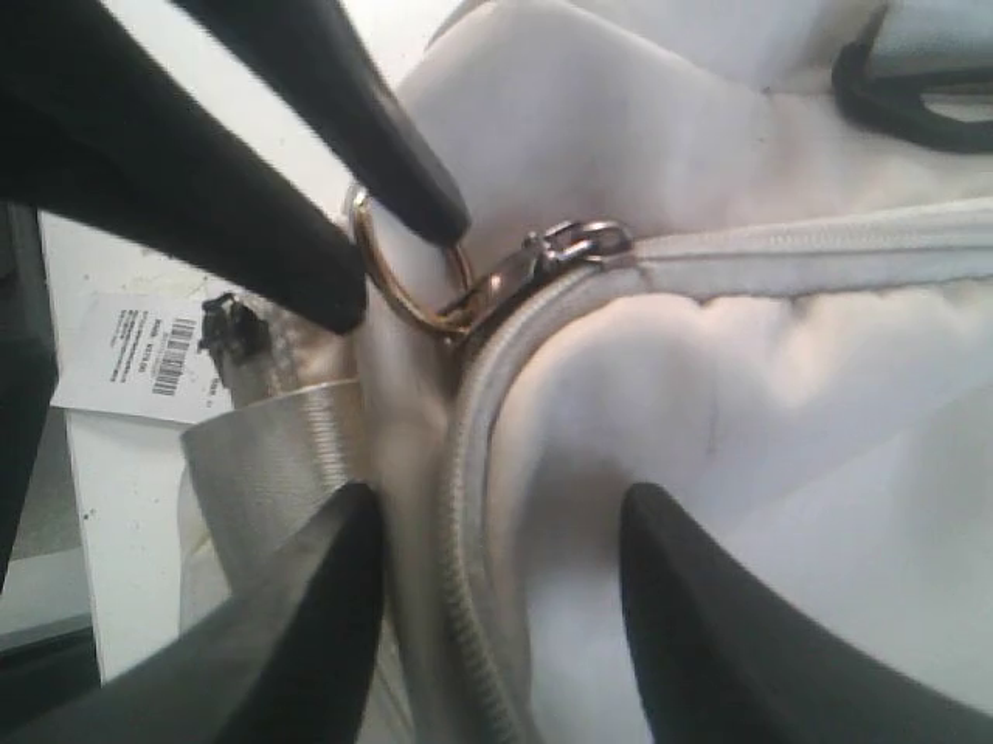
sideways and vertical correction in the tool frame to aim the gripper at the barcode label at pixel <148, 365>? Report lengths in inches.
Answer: 5.2 inches to the left, then 1.5 inches down.
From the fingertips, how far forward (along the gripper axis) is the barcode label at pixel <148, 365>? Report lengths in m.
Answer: 0.171 meters.
